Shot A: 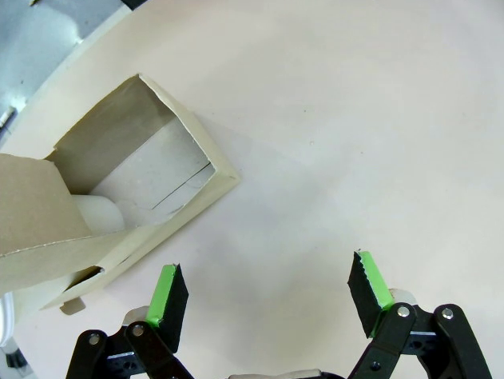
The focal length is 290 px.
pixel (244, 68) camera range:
0.251 m
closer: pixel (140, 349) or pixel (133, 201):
Pixel (140, 349)
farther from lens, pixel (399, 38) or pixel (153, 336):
Pixel (399, 38)
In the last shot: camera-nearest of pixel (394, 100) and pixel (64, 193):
Pixel (64, 193)
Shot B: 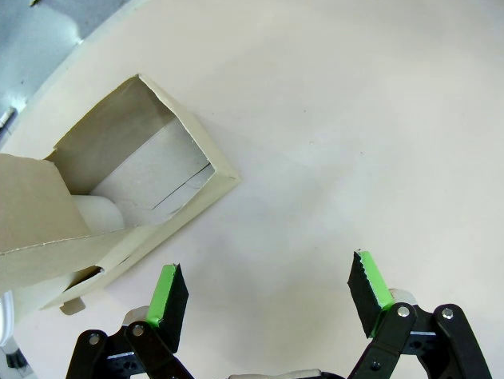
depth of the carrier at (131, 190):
0.259 m
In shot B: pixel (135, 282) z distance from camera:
0.253 m
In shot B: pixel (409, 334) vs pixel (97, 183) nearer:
Pixel (409, 334)
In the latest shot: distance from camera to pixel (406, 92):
0.229 m
